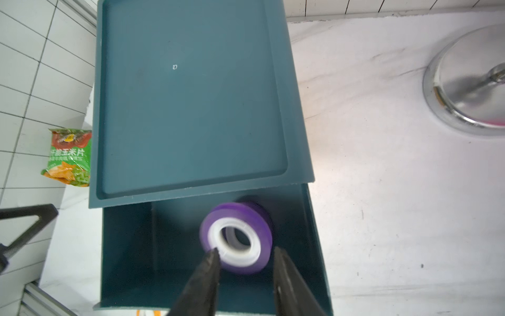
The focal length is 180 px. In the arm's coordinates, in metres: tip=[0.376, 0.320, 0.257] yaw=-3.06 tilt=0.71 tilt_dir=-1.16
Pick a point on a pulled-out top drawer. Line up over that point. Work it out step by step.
Pulled-out top drawer: pixel (125, 246)
Going straight down, the gripper lands at: (266, 235)
Gap right in the image ≈ -0.146 m
Gap up in the image ≈ -0.017 m
Image right, in the arm's axes = (cos(yaw), sin(yaw)) = (cos(-3.06), sin(-3.06)) = (-0.997, -0.082)
Image up, in the arm's axes = (-sin(yaw), cos(yaw)) = (0.082, -0.997)
Move = gap right × image right + gap up × image up = -0.146 × (-0.997, -0.082) + (-0.017) × (0.082, -0.997) = (0.144, 0.029) m
New position = tip + move = (0.376, 0.320) + (0.144, 0.029) = (0.520, 0.349) m
Length of the move = √(0.144² + 0.029²) = 0.147 m
Lined up already (within 0.02 m)? 0.147 ≥ 0.02, so no
